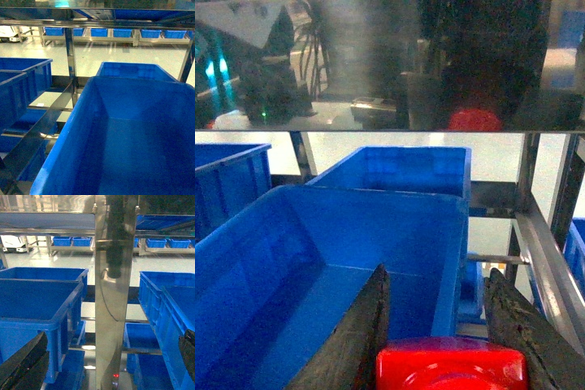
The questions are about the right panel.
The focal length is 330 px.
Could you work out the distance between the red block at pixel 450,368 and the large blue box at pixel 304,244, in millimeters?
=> The distance is about 582 millimeters.
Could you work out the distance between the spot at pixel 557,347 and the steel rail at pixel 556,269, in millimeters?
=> The distance is about 603 millimeters.
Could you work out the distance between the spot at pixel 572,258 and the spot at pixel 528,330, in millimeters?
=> The distance is about 1028 millimeters.
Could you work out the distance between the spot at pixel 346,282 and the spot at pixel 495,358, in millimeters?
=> The distance is about 530 millimeters.
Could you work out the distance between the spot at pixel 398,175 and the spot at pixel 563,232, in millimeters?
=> The distance is about 502 millimeters.
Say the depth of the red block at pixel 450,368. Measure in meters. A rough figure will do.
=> That's 0.07 meters.
